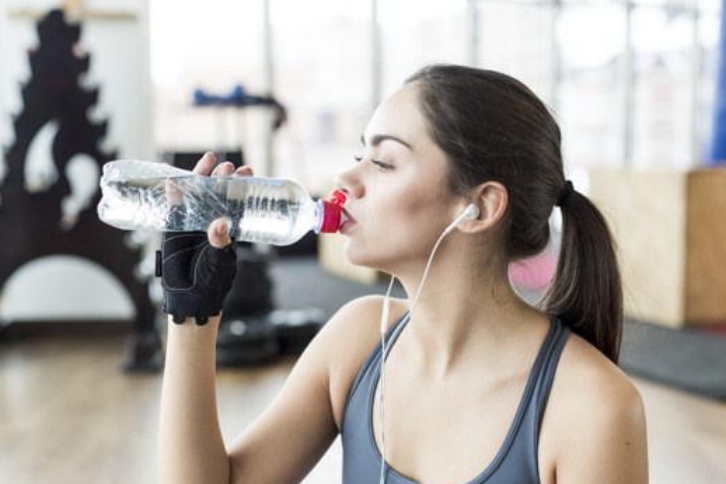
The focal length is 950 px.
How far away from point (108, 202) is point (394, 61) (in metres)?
6.25

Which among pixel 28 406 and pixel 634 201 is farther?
pixel 634 201

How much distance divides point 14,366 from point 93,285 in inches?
26.7

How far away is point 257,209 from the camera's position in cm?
130

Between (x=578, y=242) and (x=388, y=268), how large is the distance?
25cm

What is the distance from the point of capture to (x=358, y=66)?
735 cm

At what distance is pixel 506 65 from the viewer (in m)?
7.62

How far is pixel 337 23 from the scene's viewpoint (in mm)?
7178

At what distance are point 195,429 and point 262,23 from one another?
19.6ft

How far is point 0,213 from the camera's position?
373 cm

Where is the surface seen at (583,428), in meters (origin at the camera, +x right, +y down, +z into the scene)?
(0.24, 0.20, 1.01)

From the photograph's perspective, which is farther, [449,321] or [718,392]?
[718,392]

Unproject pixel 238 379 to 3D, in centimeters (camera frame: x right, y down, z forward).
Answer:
(-46, 51, 352)

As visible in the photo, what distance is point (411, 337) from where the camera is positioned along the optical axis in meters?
1.23

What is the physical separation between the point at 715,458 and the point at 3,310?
3.26m

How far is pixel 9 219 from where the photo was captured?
12.2ft

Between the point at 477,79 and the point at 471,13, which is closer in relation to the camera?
the point at 477,79

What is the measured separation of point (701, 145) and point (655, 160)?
1.36 feet

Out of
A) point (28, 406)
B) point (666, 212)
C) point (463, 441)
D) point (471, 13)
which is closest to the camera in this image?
point (463, 441)

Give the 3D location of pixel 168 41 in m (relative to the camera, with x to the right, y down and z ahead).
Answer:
(-1.36, -1.40, 6.62)

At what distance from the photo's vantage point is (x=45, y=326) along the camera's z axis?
436cm

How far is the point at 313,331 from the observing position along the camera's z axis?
3.99m

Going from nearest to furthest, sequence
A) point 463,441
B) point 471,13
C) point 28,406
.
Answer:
point 463,441 → point 28,406 → point 471,13
